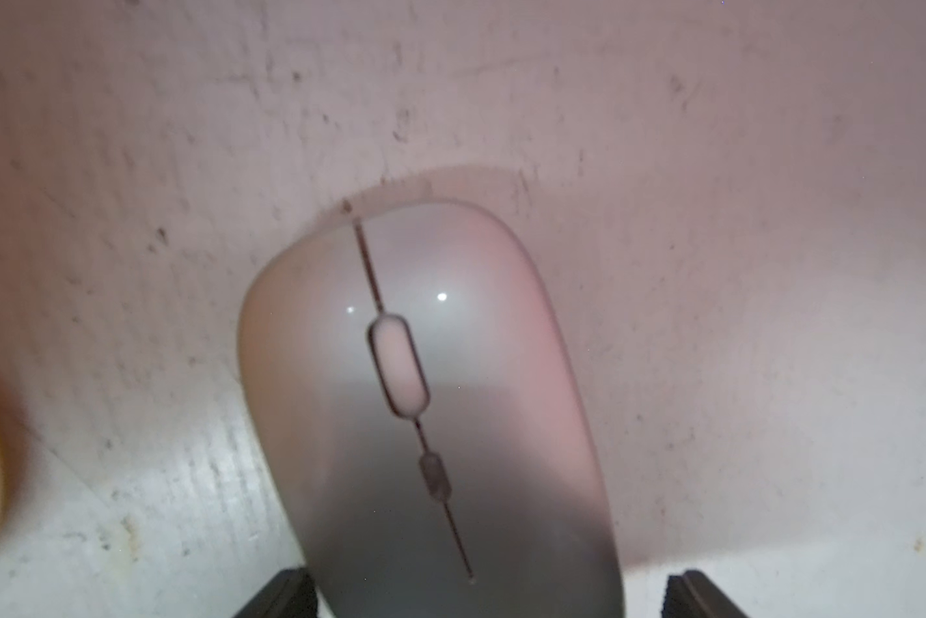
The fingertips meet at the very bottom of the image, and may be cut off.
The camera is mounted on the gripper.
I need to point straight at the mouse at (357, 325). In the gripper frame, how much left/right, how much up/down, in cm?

left by 2.6, up by 5.7

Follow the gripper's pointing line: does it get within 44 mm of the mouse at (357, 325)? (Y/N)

N

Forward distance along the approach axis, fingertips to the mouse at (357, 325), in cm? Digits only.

0.7

